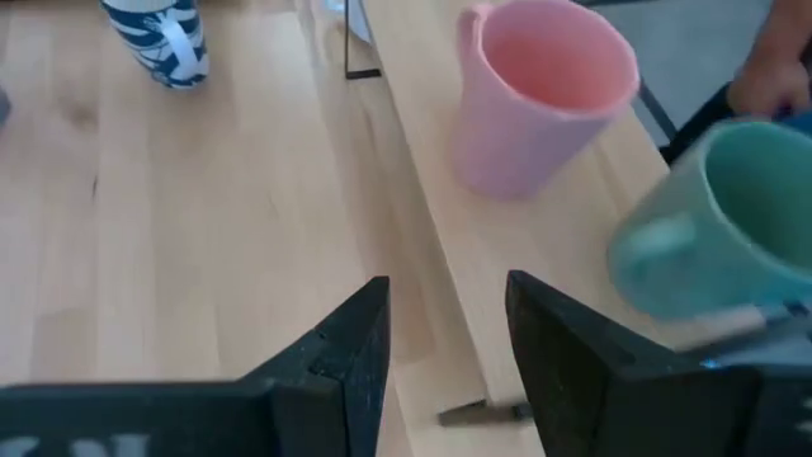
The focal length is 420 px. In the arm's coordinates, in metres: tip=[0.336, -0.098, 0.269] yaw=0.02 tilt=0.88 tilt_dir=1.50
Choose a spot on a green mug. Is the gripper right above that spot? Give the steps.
Green mug: at (708, 254)
Where the gripper would land: (384, 410)
Offset right in the image ≈ 0.134 m
Offset up in the image ≈ 0.044 m
Image right, in the arm's axes = (cos(yaw), sin(yaw)) = (cos(0.02), sin(0.02)) = (1.000, 0.020)
Image up, in the arm's axes = (-sin(yaw), cos(yaw)) = (-0.020, 1.000)
Move = offset right × image right + offset up × image up = 0.134 × (1.000, 0.020) + 0.044 × (-0.020, 1.000) = (0.133, 0.047) m
New position = tip + move = (0.336, -0.098) + (0.133, 0.047) = (0.469, -0.051) m
Distance to move = √(0.133² + 0.047²) = 0.141 m
Lined up (within 0.02 m)? 0.141 ≥ 0.02, so no
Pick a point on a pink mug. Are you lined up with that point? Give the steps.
Pink mug: at (548, 62)
Where the gripper would land: (384, 410)
Offset right in the image ≈ 0.080 m
Offset up in the image ≈ 0.168 m
Image right, in the arm's axes = (cos(yaw), sin(yaw)) = (cos(0.02), sin(0.02)) = (1.000, 0.020)
Image up, in the arm's axes = (-sin(yaw), cos(yaw)) = (-0.020, 1.000)
Move = offset right × image right + offset up × image up = 0.080 × (1.000, 0.020) + 0.168 × (-0.020, 1.000) = (0.077, 0.170) m
New position = tip + move = (0.336, -0.098) + (0.077, 0.170) = (0.413, 0.072) m
Distance to move = √(0.077² + 0.170²) = 0.187 m
Lined up (within 0.02 m)? 0.187 ≥ 0.02, so no
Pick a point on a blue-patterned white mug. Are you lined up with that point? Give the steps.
Blue-patterned white mug: at (159, 26)
Where the gripper would land: (384, 410)
Offset right in the image ≈ -0.226 m
Offset up in the image ≈ 0.318 m
Image right, in the arm's axes = (cos(yaw), sin(yaw)) = (cos(0.02), sin(0.02)) = (1.000, 0.020)
Image up, in the arm's axes = (-sin(yaw), cos(yaw)) = (-0.020, 1.000)
Move = offset right × image right + offset up × image up = -0.226 × (1.000, 0.020) + 0.318 × (-0.020, 1.000) = (-0.232, 0.313) m
New position = tip + move = (0.336, -0.098) + (-0.232, 0.313) = (0.104, 0.215) m
Distance to move = √((-0.232)² + 0.313²) = 0.390 m
Lined up (within 0.02 m)? 0.390 ≥ 0.02, so no
